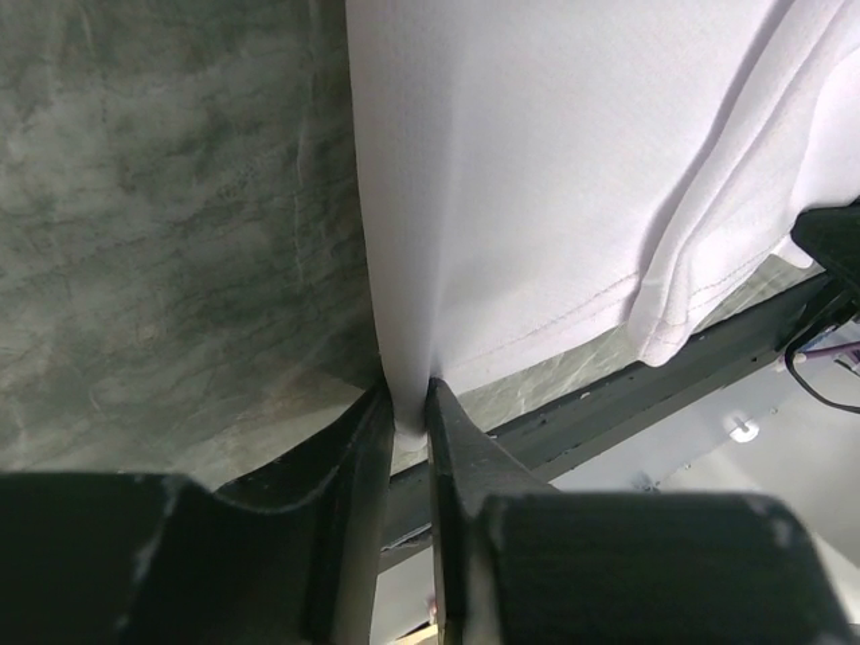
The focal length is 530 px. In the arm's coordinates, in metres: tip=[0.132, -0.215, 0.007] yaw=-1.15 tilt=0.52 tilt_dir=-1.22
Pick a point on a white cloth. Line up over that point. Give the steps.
White cloth: at (569, 157)
Where the gripper would land: (403, 382)
Gap right in the picture ≈ 0.044 m
Gap up in the picture ≈ 0.059 m
Picture right, in the arm's axes = (cos(yaw), sin(yaw)) = (cos(-1.15), sin(-1.15)) = (0.408, -0.913)
Picture up, in the arm's axes = (-sin(yaw), cos(yaw)) = (0.913, 0.408)
Move = gap right × picture right + gap up × picture up = 0.044 × (0.408, -0.913) + 0.059 × (0.913, 0.408) = (0.072, -0.016) m
Target = tip + move = (0.132, -0.215) + (0.072, -0.016) = (0.204, -0.231) m
Distance to move = √(0.072² + (-0.016)²) = 0.074 m
Lined up already (within 0.02 m)? 0.074 ≥ 0.02, so no
